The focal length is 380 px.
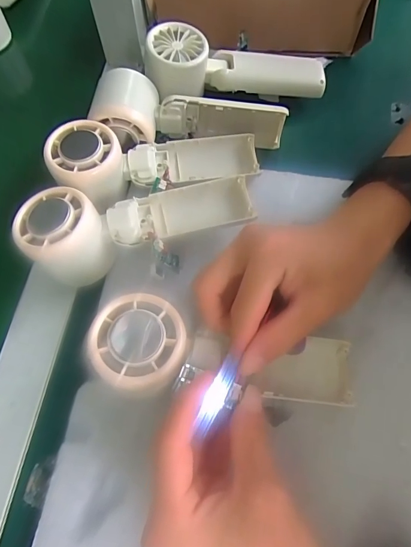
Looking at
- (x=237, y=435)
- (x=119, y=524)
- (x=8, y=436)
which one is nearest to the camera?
(x=237, y=435)

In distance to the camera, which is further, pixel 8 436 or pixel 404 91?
pixel 404 91

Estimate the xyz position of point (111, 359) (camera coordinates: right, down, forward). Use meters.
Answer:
(-0.053, 0.048, 0.211)

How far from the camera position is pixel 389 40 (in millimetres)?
389

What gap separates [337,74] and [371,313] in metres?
0.252

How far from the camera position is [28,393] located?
0.872 feet

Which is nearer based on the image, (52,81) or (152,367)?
(152,367)

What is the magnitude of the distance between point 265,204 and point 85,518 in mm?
248

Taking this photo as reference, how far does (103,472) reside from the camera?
0.778 feet

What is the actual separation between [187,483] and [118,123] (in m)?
0.258

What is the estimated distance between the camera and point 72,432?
0.247 metres

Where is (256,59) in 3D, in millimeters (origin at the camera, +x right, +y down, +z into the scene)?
(47, -198, 350)

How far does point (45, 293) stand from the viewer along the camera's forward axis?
11.27 inches

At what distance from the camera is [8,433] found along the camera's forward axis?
0.255m

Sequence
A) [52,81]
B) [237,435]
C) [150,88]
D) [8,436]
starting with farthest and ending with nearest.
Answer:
[52,81] → [150,88] → [8,436] → [237,435]

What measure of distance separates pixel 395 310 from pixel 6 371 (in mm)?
279

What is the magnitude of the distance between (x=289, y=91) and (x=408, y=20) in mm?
184

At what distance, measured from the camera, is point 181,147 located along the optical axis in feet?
1.055

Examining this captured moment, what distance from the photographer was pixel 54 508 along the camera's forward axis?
0.230 m

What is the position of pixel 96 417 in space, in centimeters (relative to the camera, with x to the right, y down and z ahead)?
(-7.2, 9.5, 25.0)

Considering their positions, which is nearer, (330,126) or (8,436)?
(8,436)

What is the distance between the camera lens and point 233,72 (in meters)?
0.336

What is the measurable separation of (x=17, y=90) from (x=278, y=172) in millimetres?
364
